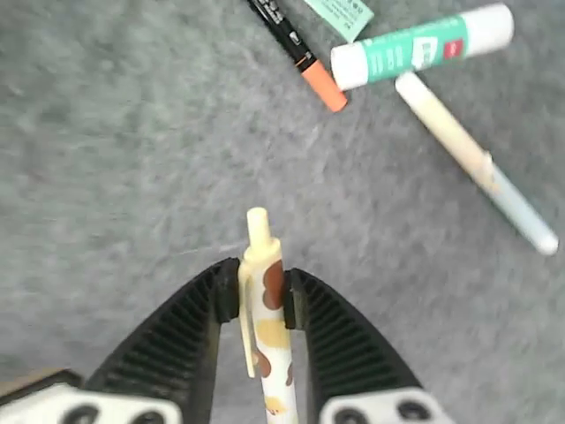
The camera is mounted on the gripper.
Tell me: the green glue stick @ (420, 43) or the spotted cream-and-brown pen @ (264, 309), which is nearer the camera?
the spotted cream-and-brown pen
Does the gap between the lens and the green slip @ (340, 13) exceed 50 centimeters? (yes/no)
no
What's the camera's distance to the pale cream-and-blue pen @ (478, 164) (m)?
approximately 0.222 meters
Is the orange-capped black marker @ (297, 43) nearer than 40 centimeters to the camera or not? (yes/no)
yes
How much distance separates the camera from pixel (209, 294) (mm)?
approximately 114 millimeters
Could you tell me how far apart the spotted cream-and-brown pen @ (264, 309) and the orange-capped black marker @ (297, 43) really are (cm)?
approximately 13.6 centimeters
